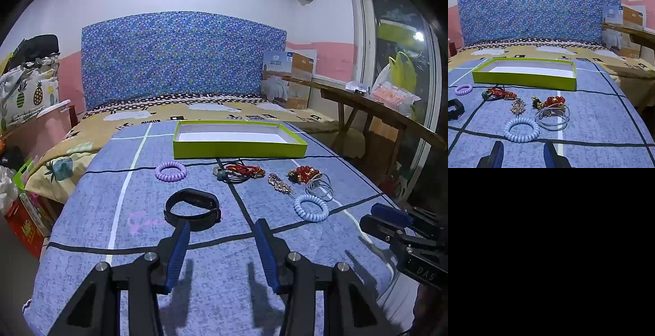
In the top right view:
| distance camera to the cardboard carton near column 622, row 16 | 107 centimetres |
| point column 529, row 16 camera range | 142 centimetres |
| measured distance the cardboard carton near column 622, row 16 to point column 488, row 31 | 144 centimetres |
